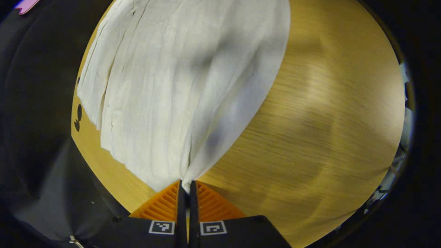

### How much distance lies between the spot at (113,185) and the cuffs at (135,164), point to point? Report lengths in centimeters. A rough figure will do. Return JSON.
{"result_cm": 11}

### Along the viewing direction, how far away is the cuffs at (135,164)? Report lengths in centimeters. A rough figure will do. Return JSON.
{"result_cm": 17}

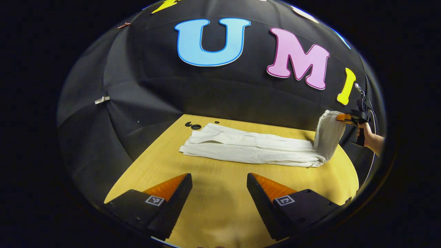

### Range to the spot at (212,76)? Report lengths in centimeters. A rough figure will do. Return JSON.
{"result_cm": 45}

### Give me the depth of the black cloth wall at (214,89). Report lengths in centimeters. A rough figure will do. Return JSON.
{"result_cm": 50}

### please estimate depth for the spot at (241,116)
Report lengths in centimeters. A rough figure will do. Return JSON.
{"result_cm": 60}

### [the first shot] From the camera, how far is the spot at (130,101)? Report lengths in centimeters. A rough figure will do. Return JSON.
{"result_cm": 16}

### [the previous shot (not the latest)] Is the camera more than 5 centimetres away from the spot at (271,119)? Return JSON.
{"result": true}

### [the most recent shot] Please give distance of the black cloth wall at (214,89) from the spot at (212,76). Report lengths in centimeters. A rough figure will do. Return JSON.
{"result_cm": 8}

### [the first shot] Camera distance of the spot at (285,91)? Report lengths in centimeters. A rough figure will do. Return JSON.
{"result_cm": 10}

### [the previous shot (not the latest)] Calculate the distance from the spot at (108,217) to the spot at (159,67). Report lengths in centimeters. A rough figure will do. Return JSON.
{"result_cm": 65}

